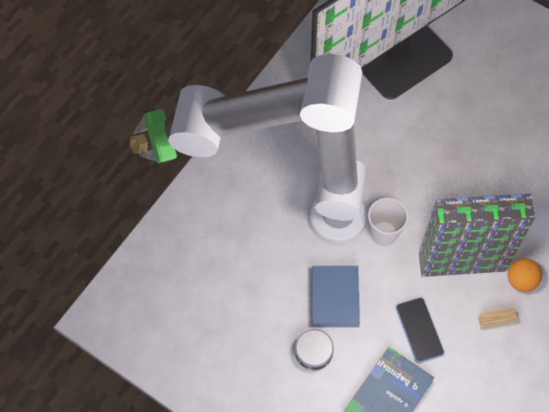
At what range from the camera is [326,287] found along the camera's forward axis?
225.6cm

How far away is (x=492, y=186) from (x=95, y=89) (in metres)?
1.668

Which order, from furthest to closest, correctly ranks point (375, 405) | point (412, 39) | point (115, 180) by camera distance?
point (115, 180) → point (412, 39) → point (375, 405)

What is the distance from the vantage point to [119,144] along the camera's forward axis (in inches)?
135.91

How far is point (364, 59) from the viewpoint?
2394mm

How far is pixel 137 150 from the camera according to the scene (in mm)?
2170

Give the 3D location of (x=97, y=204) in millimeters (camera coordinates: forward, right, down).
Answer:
(3359, -590, -4)

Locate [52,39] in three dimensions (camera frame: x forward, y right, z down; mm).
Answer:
(3632, -798, -597)

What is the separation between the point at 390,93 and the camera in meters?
2.483

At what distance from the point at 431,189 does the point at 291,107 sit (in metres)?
0.651

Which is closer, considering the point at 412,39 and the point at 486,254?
the point at 486,254

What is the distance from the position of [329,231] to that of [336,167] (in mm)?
304

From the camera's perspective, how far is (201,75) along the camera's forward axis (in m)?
3.564

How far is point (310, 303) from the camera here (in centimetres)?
227.1

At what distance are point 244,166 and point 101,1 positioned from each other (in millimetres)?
1547

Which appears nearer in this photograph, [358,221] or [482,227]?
[482,227]

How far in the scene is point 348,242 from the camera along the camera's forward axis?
2.323 meters

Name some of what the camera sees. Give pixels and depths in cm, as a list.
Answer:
- block (497, 318): 221.6 cm
- nut (138, 143): 216.0 cm
